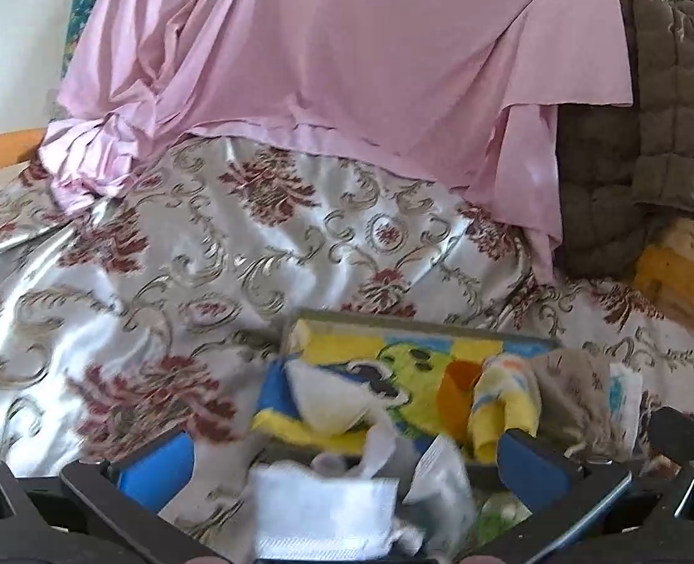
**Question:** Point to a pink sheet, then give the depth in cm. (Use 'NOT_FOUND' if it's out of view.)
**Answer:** (341, 24), 97.1 cm

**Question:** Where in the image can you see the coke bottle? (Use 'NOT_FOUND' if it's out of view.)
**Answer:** NOT_FOUND

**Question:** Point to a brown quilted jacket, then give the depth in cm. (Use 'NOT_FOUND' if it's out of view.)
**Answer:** (655, 138), 66.1 cm

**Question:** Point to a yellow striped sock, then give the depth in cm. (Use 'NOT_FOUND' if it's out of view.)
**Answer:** (504, 405), 36.1 cm

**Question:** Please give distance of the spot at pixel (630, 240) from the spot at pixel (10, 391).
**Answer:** 90.4 cm

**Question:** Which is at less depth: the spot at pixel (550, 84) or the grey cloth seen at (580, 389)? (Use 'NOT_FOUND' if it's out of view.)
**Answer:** The grey cloth seen at (580, 389)

